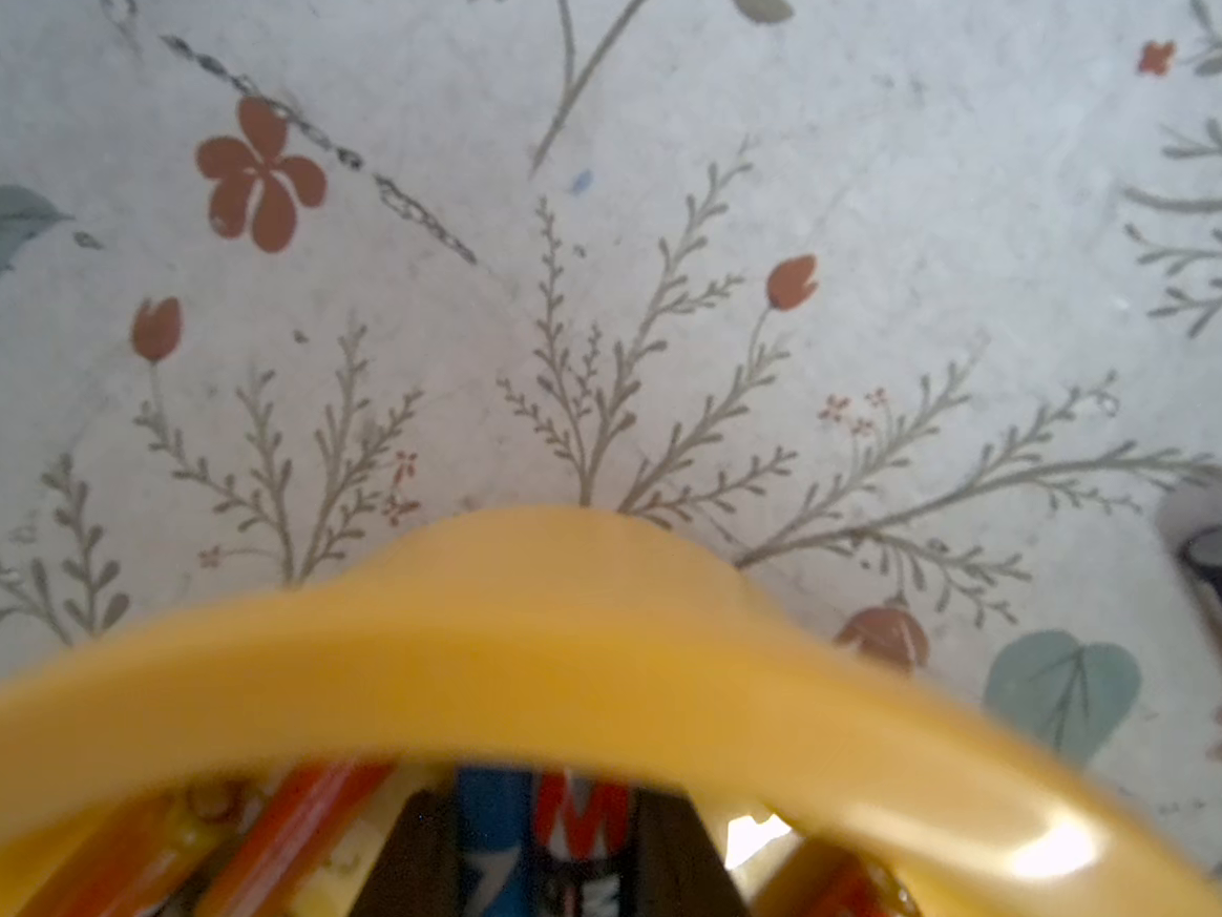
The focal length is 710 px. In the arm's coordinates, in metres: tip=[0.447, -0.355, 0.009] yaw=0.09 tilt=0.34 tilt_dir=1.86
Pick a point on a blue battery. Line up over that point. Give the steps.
Blue battery: at (498, 794)
Spot straight below the gripper: (567, 826)
Offset right in the image ~ -0.007 m
Offset up in the image ~ 0.009 m
Image right, in the arm's axes = (cos(yaw), sin(yaw)) = (cos(0.09), sin(0.09)) = (0.996, 0.090)
Image up, in the arm's axes = (-sin(yaw), cos(yaw)) = (-0.090, 0.996)
Move = offset right * image right + offset up * image up = -0.007 * (0.996, 0.090) + 0.009 * (-0.090, 0.996) = (-0.008, 0.008) m
Goal = tip + move = (0.447, -0.355) + (-0.008, 0.008) = (0.439, -0.347) m
Distance to move = sqrt((-0.008)**2 + 0.008**2) = 0.011 m
Already lined up (within 0.02 m)? 0.011 < 0.02, so yes
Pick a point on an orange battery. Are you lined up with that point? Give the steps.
Orange battery: at (119, 877)
Spot straight below the gripper: (567, 826)
Offset right in the image ~ -0.061 m
Offset up in the image ~ -0.008 m
Image right, in the arm's axes = (cos(yaw), sin(yaw)) = (cos(0.09), sin(0.09)) = (0.996, 0.090)
Image up, in the arm's axes = (-sin(yaw), cos(yaw)) = (-0.090, 0.996)
Move = offset right * image right + offset up * image up = -0.061 * (0.996, 0.090) + (-0.008) * (-0.090, 0.996) = (-0.060, -0.013) m
Goal = tip + move = (0.447, -0.355) + (-0.060, -0.013) = (0.387, -0.368) m
Distance to move = sqrt((-0.060)**2 + (-0.013)**2) = 0.061 m
Lined up (within 0.02 m)? 0.061 >= 0.02, so no
